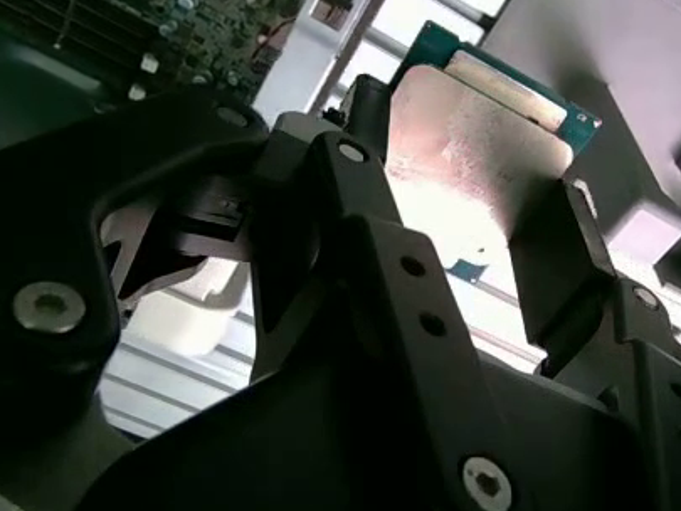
Q: For the cpu @ x=478, y=165 and point x=2, y=488, whose distance to the camera is larger? Tell me briefly.
A: The cpu @ x=478, y=165 is more distant.
Q: camera to point x=163, y=442 distance pls
Tell me briefly.
A: It's about 6.8 centimeters away.
Q: Which of the two, point x=348, y=187 or point x=673, y=210, is further from the camera? Tell me briefly.
A: point x=673, y=210
Q: Estimate the depth separation of point x=463, y=64 relative to point x=217, y=130. Tell me briefly.
A: 3.0 centimeters more distance.
